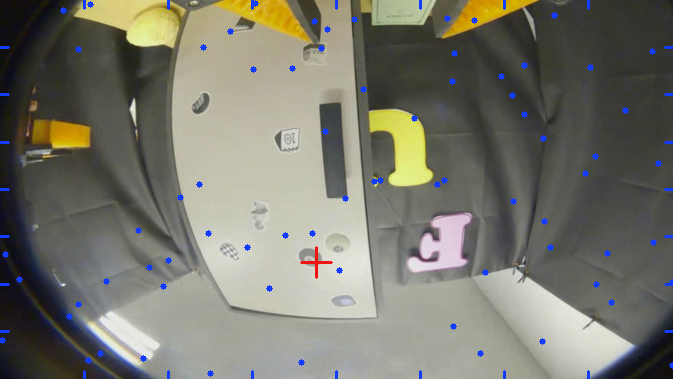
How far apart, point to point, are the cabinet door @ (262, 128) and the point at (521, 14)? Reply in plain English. From the cabinet door @ (262, 128) to the point at (521, 14) it is 1.158 m.
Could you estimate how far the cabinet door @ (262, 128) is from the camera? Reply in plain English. The cabinet door @ (262, 128) sits 0.357 m from the camera.
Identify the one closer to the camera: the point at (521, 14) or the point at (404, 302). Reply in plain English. Between the point at (521, 14) and the point at (404, 302), the one more in the foreground is the point at (521, 14).
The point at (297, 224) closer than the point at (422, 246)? yes
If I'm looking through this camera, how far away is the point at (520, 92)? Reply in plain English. The point at (520, 92) lies at roughly 0.653 m from the camera.
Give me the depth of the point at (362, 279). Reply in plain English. The point at (362, 279) sits 0.442 m from the camera.
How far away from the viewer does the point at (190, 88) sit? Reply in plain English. Measured from the camera, the point at (190, 88) is 0.345 m away.
